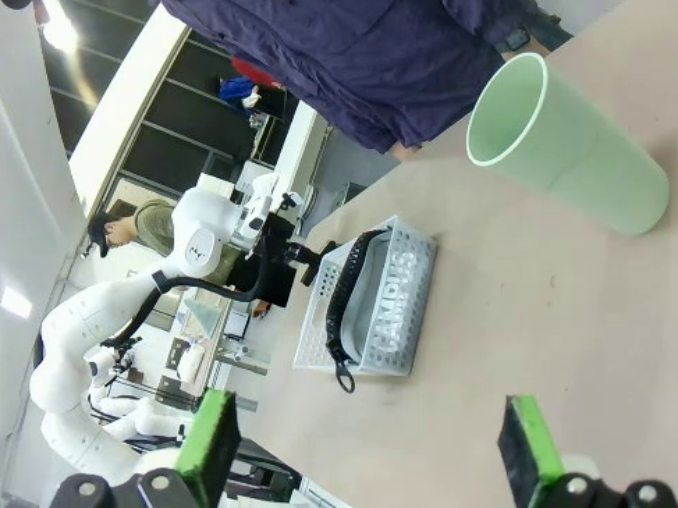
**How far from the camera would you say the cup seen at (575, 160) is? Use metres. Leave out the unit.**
0.306

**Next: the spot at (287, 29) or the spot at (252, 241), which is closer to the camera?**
spot at (287, 29)

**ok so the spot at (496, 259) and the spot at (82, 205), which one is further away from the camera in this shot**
spot at (82, 205)

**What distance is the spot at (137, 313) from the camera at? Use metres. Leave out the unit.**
0.937

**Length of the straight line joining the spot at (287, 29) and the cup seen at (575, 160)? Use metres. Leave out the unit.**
0.556

